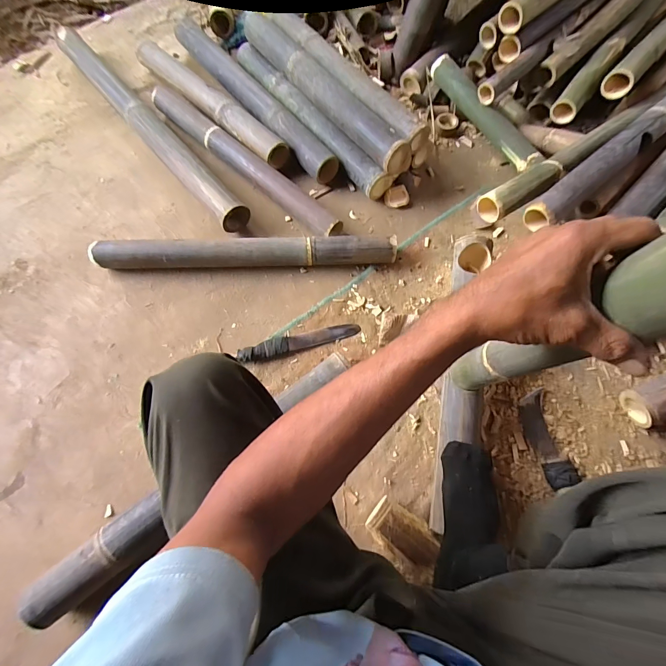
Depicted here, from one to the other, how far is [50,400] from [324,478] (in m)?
0.682

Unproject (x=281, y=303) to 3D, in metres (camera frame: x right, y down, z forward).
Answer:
(-0.116, -0.065, 0.782)

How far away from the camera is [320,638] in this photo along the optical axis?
0.269 meters

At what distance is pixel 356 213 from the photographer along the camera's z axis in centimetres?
85.8

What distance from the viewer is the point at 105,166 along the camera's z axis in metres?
0.910

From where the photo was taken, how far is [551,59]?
0.835 metres

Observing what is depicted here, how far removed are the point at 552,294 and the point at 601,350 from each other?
0.057 metres

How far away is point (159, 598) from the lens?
0.190 m

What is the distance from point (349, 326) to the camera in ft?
2.474

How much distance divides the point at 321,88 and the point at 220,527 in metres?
0.921

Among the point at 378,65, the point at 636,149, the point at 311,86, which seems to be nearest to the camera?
the point at 636,149

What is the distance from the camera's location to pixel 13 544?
58.5cm

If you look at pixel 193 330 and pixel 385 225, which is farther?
pixel 385 225

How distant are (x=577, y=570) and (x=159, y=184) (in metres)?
1.027

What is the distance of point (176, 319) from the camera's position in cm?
76.2

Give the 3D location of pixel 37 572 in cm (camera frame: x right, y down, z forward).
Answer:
(-48.0, 39.0, 57.2)

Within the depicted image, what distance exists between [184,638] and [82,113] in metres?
1.271

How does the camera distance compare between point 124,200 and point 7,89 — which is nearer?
point 124,200

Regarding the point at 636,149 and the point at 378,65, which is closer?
the point at 636,149

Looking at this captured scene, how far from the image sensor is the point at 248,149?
0.864 m

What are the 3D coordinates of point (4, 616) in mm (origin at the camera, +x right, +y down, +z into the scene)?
(-522, 450, 558)

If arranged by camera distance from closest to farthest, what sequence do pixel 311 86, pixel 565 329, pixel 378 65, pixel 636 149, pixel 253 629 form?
pixel 565 329 → pixel 253 629 → pixel 636 149 → pixel 311 86 → pixel 378 65

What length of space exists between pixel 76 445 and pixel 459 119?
1.168m
